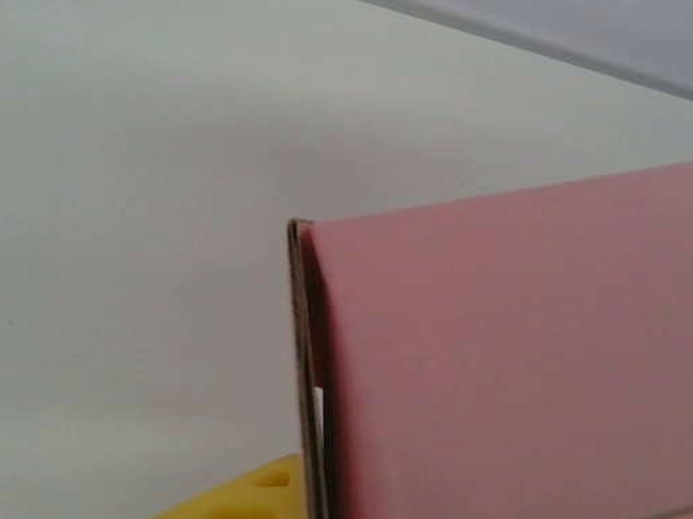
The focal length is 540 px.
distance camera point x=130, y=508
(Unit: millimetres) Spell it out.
two hundred thirteen millimetres
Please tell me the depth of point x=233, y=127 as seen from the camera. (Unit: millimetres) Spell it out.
three hundred thirty millimetres
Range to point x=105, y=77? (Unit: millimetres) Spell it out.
three hundred thirteen millimetres
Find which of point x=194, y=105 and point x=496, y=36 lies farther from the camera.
point x=496, y=36
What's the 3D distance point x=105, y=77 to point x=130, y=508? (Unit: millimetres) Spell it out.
two hundred thirty-six millimetres
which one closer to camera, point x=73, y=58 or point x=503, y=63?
point x=73, y=58
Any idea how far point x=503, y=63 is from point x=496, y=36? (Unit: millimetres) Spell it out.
sixty-eight millimetres
